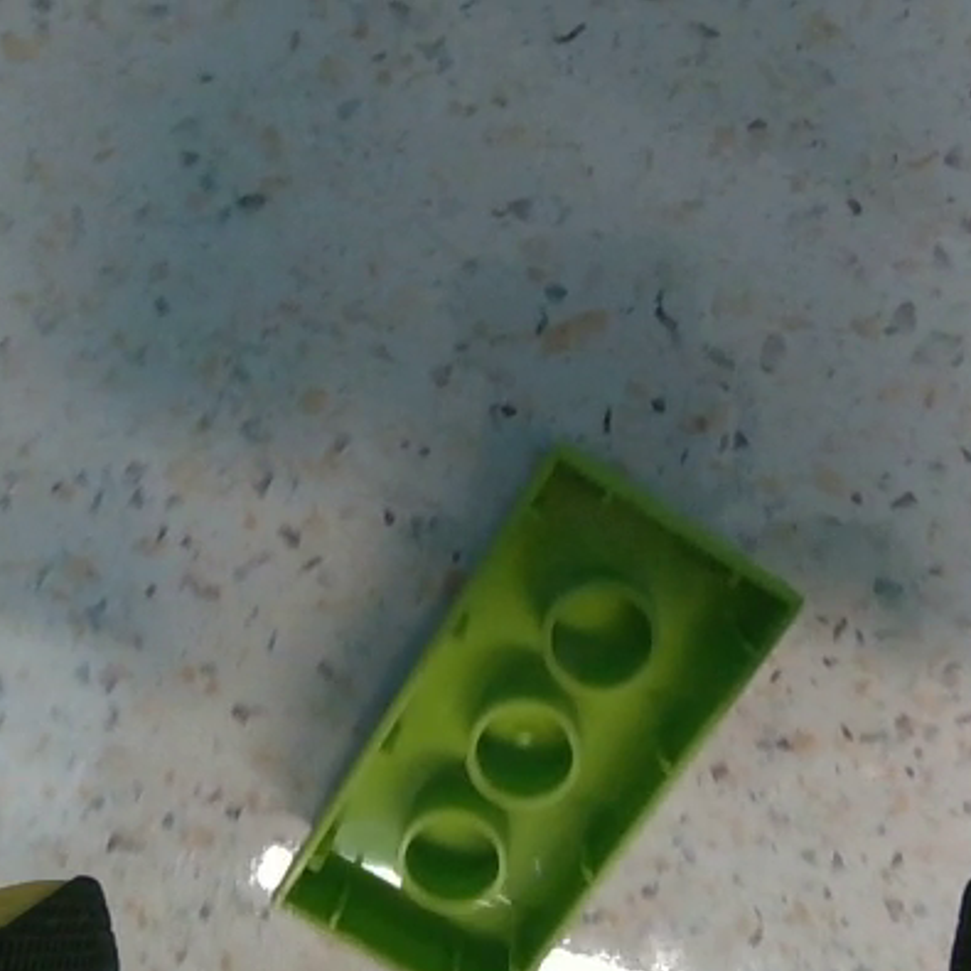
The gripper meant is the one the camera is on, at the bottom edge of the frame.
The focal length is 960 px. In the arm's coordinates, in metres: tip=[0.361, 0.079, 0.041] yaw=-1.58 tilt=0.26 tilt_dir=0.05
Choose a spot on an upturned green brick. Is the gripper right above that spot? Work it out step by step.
Upturned green brick: pixel (537, 733)
Where the gripper would land: (538, 831)
Offset right in the image ≈ 0.000 m
Offset up in the image ≈ 0.012 m
Image right, in the arm's axes = (cos(yaw), sin(yaw)) = (cos(-1.58), sin(-1.58)) = (-0.009, -1.000)
Image up, in the arm's axes = (-sin(yaw), cos(yaw)) = (1.000, -0.009)
Move = offset right · image right + offset up · image up = 0.000 · (-0.009, -1.000) + 0.012 · (1.000, -0.009) = (0.012, 0.000) m
New position = tip + move = (0.361, 0.079) + (0.012, 0.000) = (0.373, 0.079) m
Distance to move = √(0.012² + 0.000²) = 0.012 m
Lined up (within 0.02 m)? 0.012 < 0.02, so yes
